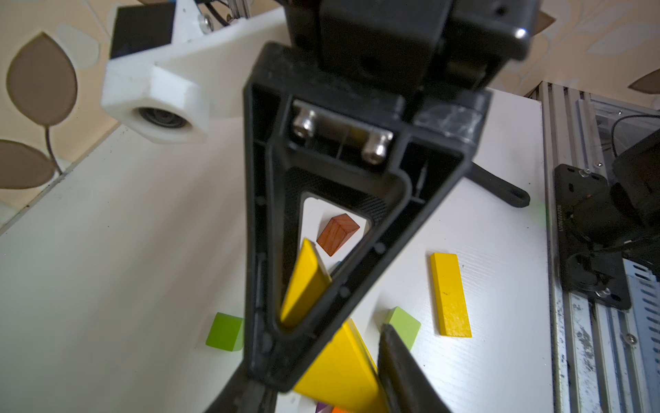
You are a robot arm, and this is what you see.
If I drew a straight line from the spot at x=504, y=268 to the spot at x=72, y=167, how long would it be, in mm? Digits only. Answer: 672
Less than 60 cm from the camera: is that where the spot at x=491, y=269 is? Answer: Yes.
